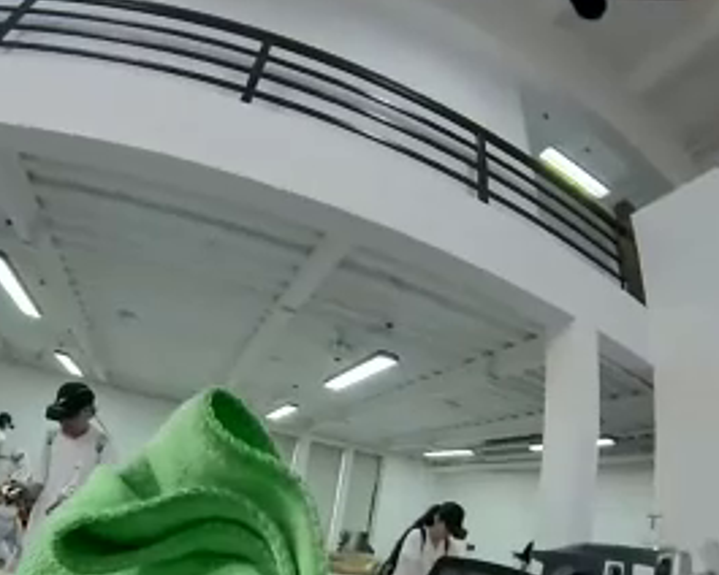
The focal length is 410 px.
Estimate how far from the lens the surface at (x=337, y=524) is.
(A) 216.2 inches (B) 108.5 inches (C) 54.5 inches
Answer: A
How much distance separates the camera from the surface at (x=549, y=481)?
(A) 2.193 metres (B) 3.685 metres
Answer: A
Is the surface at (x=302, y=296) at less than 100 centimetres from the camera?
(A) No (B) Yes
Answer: A
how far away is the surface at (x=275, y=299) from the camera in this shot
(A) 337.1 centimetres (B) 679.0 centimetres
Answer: A
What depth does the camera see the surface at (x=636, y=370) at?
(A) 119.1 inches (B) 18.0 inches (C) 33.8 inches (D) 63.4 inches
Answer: A
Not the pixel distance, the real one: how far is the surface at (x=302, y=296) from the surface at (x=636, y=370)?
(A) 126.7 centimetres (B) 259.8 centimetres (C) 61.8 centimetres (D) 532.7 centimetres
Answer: B
